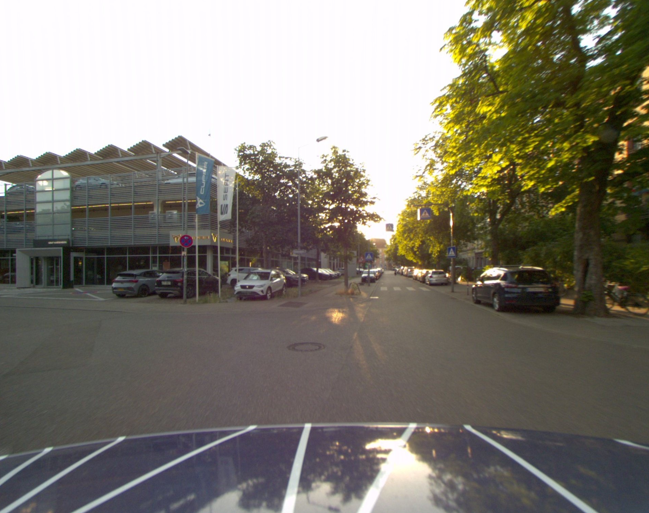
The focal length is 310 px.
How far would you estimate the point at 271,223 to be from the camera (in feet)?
60.6

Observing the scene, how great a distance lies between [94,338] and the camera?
7.32 metres

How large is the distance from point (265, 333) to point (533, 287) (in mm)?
9110

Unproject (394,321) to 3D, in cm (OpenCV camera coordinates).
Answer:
(216, 204, 978)

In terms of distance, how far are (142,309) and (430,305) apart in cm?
1291

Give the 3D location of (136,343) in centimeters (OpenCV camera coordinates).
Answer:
(-430, 198, 679)

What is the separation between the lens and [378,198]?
58.9 feet

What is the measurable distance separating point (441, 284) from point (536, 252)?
10.5 metres

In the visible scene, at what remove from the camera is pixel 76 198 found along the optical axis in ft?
76.2

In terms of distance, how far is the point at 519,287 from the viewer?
11054mm

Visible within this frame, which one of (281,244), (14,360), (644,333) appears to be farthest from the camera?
(281,244)

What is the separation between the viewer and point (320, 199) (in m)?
19.1

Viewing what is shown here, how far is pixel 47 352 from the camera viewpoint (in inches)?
235

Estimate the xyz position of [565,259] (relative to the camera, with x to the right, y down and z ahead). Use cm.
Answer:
(1230, 17, 1661)

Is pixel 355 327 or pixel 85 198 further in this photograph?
pixel 85 198

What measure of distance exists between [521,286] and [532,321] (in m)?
1.32

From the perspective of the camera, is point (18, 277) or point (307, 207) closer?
point (307, 207)

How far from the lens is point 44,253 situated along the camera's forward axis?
73.3ft

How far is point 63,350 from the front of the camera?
614 centimetres

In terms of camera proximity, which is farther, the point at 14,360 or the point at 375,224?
the point at 375,224

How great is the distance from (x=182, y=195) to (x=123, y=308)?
1076 centimetres

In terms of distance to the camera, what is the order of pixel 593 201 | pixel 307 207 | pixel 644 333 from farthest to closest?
pixel 307 207, pixel 593 201, pixel 644 333

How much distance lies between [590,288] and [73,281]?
3053 centimetres
